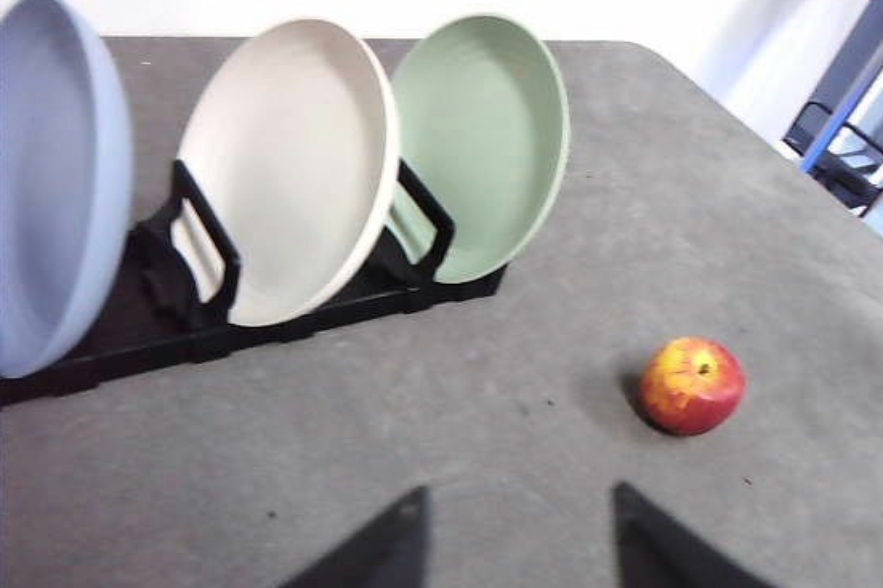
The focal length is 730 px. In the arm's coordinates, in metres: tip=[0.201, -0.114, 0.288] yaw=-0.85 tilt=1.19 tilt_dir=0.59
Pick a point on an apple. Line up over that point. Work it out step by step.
Apple: at (693, 380)
Where the gripper would land: below the image
Offset right in the image ≈ 0.201 m
Offset up in the image ≈ 0.309 m
Image right, in the arm's axes = (cos(yaw), sin(yaw)) = (cos(-0.85), sin(-0.85)) = (0.660, -0.751)
Image up, in the arm's axes = (-sin(yaw), cos(yaw)) = (0.751, 0.660)
Move = offset right × image right + offset up × image up = 0.201 × (0.660, -0.751) + 0.309 × (0.751, 0.660) = (0.365, 0.053) m
New position = tip + move = (0.201, -0.114) + (0.365, 0.053) = (0.566, -0.061) m
Distance to move = √(0.365² + 0.053²) = 0.369 m
Lined up to begin with (within 0.02 m)? 0.369 ≥ 0.02, so no
